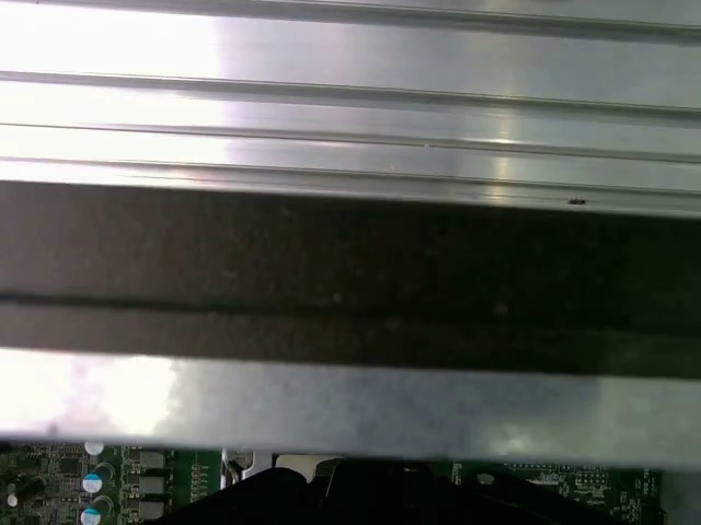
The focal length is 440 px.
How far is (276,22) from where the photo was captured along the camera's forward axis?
20.3 cm

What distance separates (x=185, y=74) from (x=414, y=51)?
109 mm

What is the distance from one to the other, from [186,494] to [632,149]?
0.850ft

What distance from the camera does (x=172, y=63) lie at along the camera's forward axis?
203mm

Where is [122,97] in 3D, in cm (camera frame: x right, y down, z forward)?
(-10.8, -8.1, 20.5)

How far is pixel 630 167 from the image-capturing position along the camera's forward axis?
0.696 feet

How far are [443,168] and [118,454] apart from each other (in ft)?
0.63

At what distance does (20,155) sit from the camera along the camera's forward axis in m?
0.20

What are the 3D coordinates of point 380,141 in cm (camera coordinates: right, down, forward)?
(1.6, -6.0, 20.9)

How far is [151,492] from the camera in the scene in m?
0.17

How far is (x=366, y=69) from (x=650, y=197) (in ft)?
0.50

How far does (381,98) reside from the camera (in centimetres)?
20.7

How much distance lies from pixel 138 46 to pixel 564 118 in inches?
8.14

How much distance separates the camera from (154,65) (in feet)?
0.67

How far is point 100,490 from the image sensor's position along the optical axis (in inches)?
6.95

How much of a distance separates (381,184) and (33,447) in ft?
0.62

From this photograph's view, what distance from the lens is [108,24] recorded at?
20.2 centimetres

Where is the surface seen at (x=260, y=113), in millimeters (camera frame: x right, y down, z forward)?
(-42, -74, 207)
